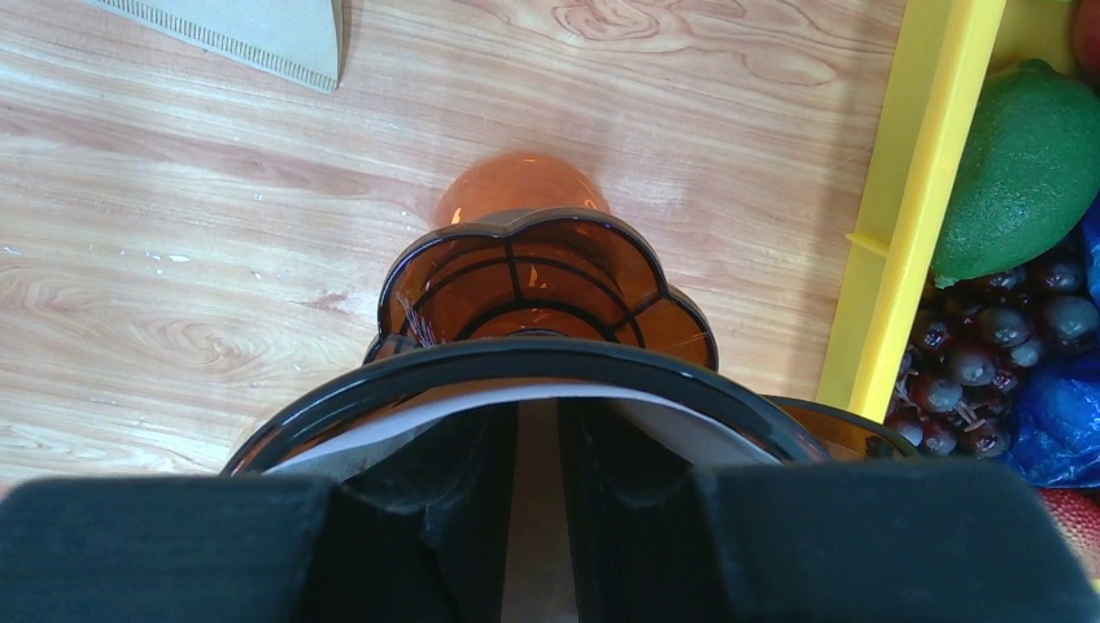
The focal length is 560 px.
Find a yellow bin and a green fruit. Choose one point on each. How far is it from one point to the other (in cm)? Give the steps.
Yellow bin: pixel (964, 38), depth ≈ 18.9 cm
Green fruit: pixel (1029, 165), depth ≈ 20.6 cm
Difference across the image ≈ 5.4 cm
Depth difference = 20.6 - 18.9 = 1.7 cm
Distance = √(difference across the image² + depth difference²) = √(5.4² + 1.7²) = 5.7 cm
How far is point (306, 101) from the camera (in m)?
0.248
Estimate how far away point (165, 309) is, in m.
0.285
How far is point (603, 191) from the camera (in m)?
0.268
